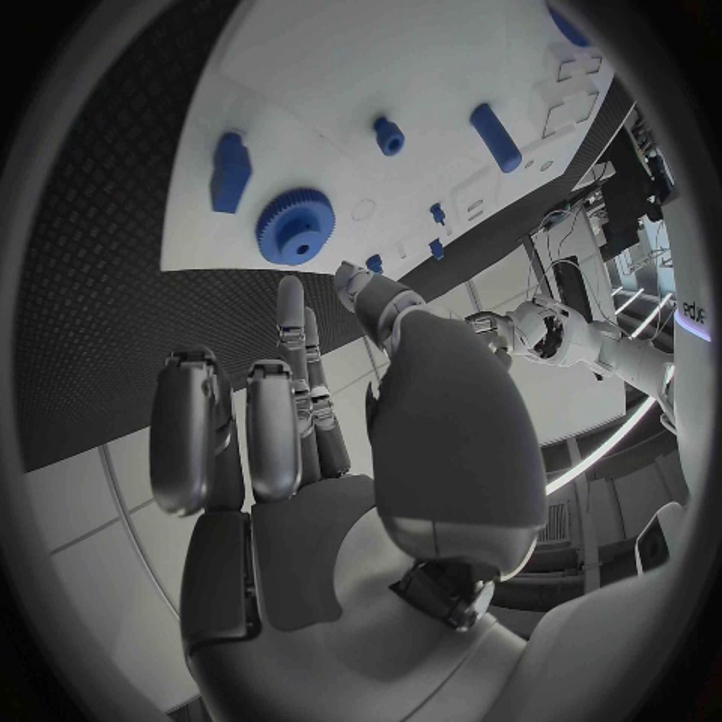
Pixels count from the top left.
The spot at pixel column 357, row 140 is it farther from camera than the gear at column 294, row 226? no
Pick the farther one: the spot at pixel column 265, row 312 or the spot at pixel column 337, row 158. the spot at pixel column 265, row 312
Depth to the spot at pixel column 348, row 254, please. 24.0 centimeters
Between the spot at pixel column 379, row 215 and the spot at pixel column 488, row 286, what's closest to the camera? the spot at pixel column 379, row 215
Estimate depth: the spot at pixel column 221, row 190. 6.4 centimeters
